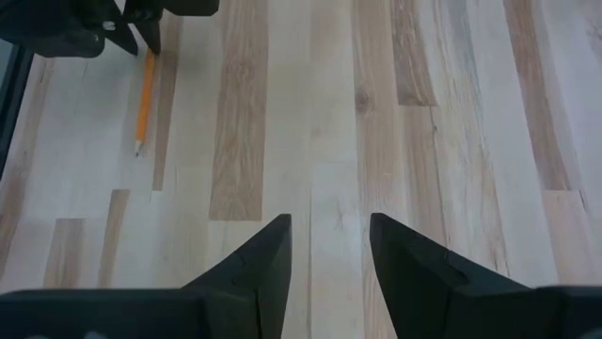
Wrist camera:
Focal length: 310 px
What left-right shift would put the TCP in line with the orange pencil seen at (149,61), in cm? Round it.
16 centimetres to the left
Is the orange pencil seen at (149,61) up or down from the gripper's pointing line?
up
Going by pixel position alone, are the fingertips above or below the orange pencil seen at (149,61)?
below
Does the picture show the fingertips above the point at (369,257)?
yes
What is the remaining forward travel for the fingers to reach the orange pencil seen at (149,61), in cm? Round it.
about 23 centimetres
